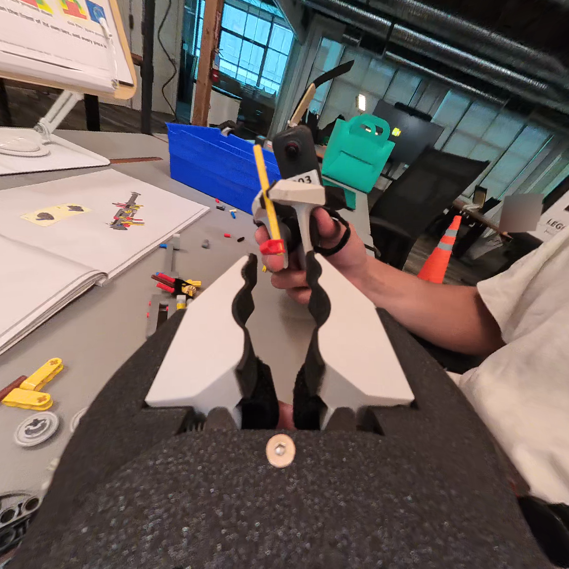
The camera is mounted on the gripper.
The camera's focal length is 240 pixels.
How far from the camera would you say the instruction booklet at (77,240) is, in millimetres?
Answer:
About 271 mm.
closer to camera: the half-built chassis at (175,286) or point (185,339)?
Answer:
Point (185,339).
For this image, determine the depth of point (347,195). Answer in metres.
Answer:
About 1.057 m.
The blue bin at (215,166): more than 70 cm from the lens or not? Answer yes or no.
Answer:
No.
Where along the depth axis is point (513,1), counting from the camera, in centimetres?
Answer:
About 319.8 cm.
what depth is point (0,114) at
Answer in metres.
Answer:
About 1.008 m.
